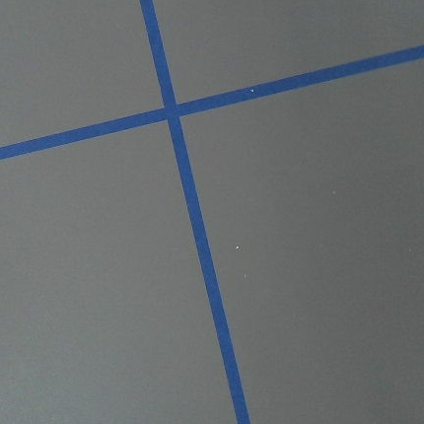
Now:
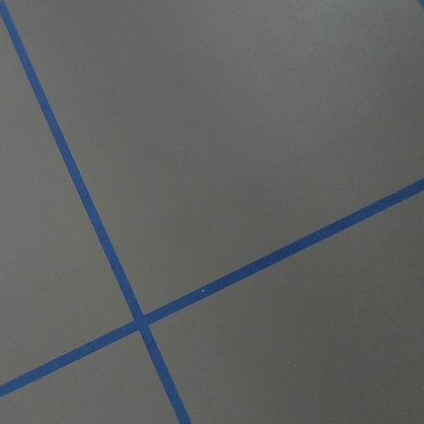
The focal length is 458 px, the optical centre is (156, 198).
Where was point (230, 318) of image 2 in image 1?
[275, 127]
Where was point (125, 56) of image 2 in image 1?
out of view
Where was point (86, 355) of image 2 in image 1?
[102, 135]
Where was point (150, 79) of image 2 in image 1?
out of view
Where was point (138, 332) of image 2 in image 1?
[166, 121]
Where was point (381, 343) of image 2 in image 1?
out of view
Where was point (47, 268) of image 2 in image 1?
[73, 26]
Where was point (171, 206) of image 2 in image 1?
out of view
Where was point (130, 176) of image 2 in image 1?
out of view
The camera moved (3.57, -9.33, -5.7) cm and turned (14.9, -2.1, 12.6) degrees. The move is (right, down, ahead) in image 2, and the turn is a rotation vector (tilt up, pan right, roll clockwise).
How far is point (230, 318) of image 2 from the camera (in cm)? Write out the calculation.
In image 1: (275, 127)
Lens distortion: small
Corrected for the turn = (275, 127) rotated by (-14.9, 2.1, -12.6) degrees = (286, 220)
Parallax in y = 220 - 318 = -98 px
Pixels from centre = 220 - 198 = 22 px
Depth = (focal length * move down - pixels from centre * move ahead) / parallax = (458 * (-9.33) - 22 * (-5.7)) / (-98) = (-4273.14 - (-125.4)) / (-98) = -4147.74 / (-98) = 42.3 cm
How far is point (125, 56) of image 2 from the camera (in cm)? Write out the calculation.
In image 1: out of view, so can't triangulate
Depth ≈ 49.4 cm
